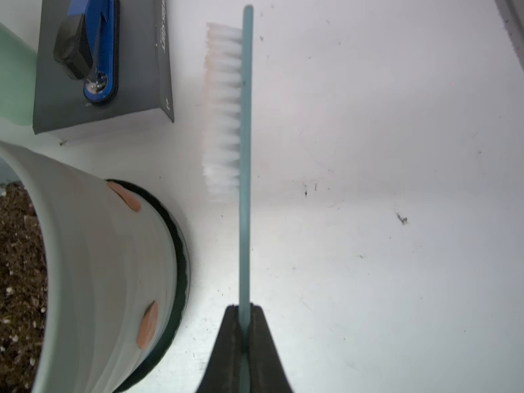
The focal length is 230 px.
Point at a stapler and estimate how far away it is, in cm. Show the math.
Pixel: (88, 31)
Endpoints: (55, 43), (118, 44)
Span in the image = √((118 − 55)² + (44 − 43)²) = 63 px
Physical span ≈ 7.3 cm
Distance = focal length × physical span ÷ span in the image = 230 × 7.3 ÷ 63 = 26.7 cm
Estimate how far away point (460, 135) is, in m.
0.285
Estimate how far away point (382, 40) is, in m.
0.321
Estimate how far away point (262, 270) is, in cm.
26.8
